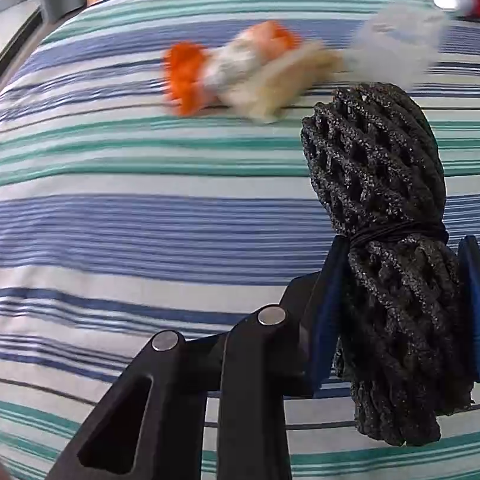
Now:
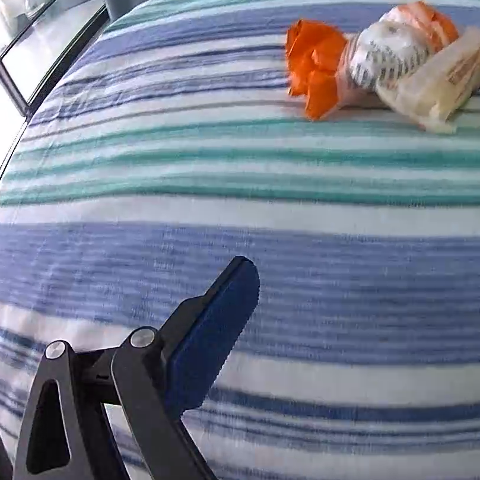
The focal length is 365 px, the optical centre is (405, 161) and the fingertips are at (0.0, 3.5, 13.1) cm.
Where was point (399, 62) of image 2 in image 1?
[242, 71]
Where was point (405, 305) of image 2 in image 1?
[228, 243]
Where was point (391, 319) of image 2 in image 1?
[218, 252]
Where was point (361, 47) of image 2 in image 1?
[215, 61]
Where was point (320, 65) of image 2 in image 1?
[189, 76]
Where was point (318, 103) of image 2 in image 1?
[185, 104]
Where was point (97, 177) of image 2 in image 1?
[36, 164]
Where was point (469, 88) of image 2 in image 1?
[294, 89]
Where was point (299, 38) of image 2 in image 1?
[175, 56]
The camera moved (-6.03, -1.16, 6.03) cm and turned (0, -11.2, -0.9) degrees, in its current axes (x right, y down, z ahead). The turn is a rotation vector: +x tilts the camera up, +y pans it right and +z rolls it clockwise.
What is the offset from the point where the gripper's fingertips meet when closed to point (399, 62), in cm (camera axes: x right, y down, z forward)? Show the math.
In image 1: (242, 71)
Lens distortion: too large to triangulate
Estimated depth ≈ 17.3 cm
Right of the camera = (x - centre x) · depth / focal length = (399 - 405) · 17.3 / 365 = -0.3 cm
Down from the camera = (y - centre y) · depth / focal length = (62 - 161) · 17.3 / 365 = -4.7 cm
From the fingertips = (right, down, depth) - fingertips = (-0.3, -4.7, 17.3) - (0.0, 3.5, 13.1) = (-0.3, -8.2, 4.2) cm
If I closed now, would that point be between the fingertips? no
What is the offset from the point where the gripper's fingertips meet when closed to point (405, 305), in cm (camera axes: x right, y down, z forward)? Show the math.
In image 1: (228, 243)
Lens distortion: too large to triangulate
Estimated depth ≈ 12.8 cm
Right of the camera ≈ 0.0 cm
Down from the camera ≈ 5.3 cm
From the fingertips = (right, down, depth) - fingertips = (0.0, 5.3, 12.8) - (0.0, 3.5, 13.1) = (0.0, 1.8, -0.3) cm
If I closed now, would that point be between the fingertips? maybe
